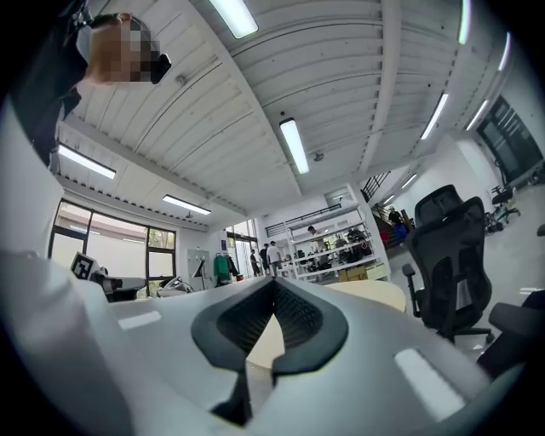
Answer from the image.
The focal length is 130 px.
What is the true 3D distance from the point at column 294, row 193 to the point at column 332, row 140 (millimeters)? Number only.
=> 1843
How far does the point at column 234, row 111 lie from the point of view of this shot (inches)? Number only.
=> 51.4
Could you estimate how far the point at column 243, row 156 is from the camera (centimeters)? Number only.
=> 205.3
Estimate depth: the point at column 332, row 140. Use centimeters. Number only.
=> 207.9
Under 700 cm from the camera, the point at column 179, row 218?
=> Yes
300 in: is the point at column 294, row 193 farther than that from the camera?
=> No
